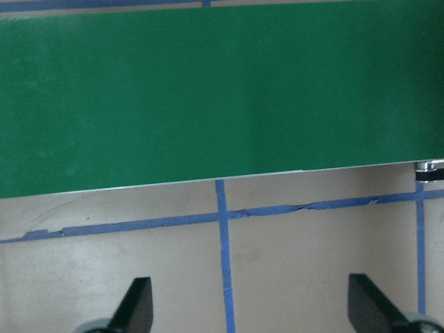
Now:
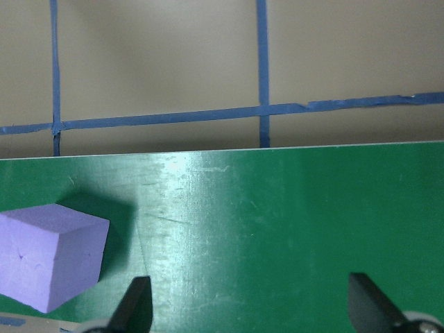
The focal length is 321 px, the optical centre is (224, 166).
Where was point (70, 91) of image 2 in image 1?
out of view
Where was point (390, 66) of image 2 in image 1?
out of view
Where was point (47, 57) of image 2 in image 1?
out of view
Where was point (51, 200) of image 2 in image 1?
out of view
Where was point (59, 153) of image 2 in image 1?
out of view
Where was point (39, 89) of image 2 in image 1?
out of view
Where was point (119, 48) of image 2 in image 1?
out of view
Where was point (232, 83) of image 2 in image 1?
out of view
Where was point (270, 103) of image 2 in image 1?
out of view
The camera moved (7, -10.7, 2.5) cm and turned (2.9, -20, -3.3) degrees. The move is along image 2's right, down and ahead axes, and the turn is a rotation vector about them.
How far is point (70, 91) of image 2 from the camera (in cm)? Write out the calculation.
Same point in image 1: out of view, so can't triangulate
Depth ≈ 37.0 cm
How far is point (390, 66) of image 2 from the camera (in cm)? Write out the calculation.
Same point in image 1: out of view, so can't triangulate
Depth ≈ 28.5 cm
